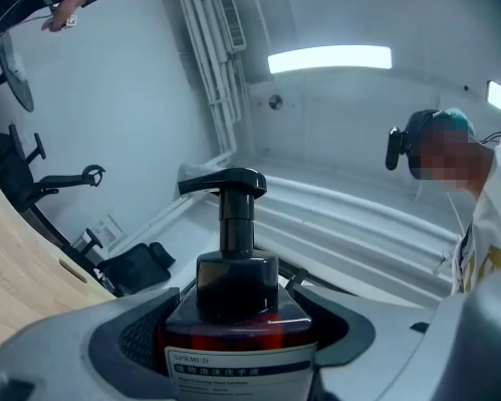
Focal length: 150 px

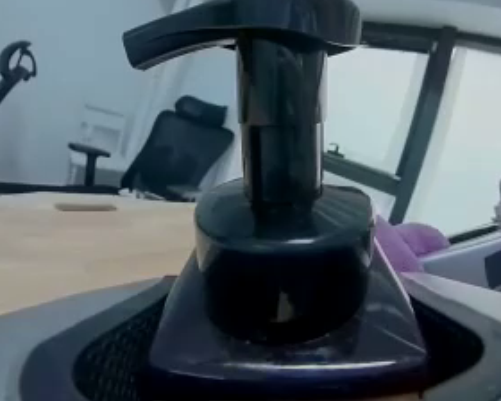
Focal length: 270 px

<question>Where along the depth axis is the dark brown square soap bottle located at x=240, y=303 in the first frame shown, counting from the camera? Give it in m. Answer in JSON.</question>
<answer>{"estimate_m": 0.07}</answer>
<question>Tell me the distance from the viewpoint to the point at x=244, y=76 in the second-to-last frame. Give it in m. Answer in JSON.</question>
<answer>{"estimate_m": 2.06}</answer>
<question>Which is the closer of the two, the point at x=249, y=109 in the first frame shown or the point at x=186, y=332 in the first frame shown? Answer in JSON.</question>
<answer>{"estimate": "point at x=186, y=332 in the first frame shown"}</answer>
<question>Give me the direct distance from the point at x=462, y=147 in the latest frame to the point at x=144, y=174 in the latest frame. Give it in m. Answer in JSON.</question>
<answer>{"estimate_m": 1.70}</answer>
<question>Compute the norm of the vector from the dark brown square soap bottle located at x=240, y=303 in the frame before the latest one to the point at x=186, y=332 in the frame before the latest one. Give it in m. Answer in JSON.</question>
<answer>{"estimate_m": 0.03}</answer>
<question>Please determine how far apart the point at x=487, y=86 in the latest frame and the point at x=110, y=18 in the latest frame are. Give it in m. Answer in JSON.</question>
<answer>{"estimate_m": 2.43}</answer>
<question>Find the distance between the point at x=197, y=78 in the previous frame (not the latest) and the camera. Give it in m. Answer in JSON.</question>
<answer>{"estimate_m": 1.96}</answer>
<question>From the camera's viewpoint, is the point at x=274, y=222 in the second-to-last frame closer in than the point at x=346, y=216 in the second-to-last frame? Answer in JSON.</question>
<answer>{"estimate": false}</answer>
